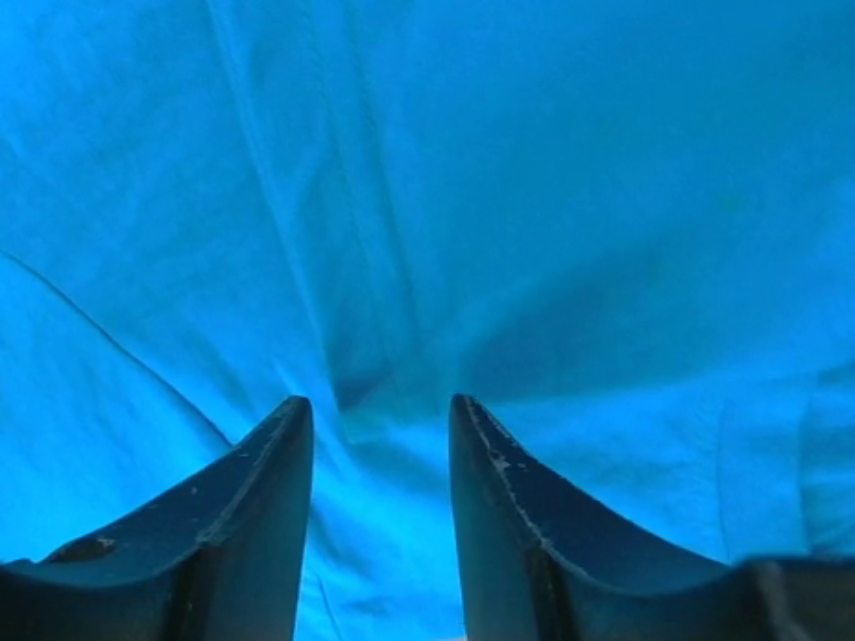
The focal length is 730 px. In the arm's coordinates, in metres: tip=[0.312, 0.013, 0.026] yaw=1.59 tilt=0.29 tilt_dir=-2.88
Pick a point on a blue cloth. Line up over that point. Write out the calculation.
Blue cloth: pixel (608, 152)
Going straight down, the gripper lands at: (383, 378)
Gap right in the image: about 0.038 m
Gap up in the image: about 0.054 m
Image right, in the arm's axes = (cos(yaw), sin(yaw)) = (cos(1.59), sin(1.59)) = (-0.019, 1.000)
Image up, in the arm's axes = (-sin(yaw), cos(yaw)) = (-1.000, -0.019)
Move = gap right * image right + gap up * image up = 0.038 * (-0.019, 1.000) + 0.054 * (-1.000, -0.019) = (-0.055, 0.037) m
Goal = tip + move = (0.312, 0.013) + (-0.055, 0.037) = (0.257, 0.050) m
Length of the move = sqrt((-0.055)^2 + 0.037^2) = 0.066 m
Lined up to begin with (within 0.02 m)? 0.066 >= 0.02, so no
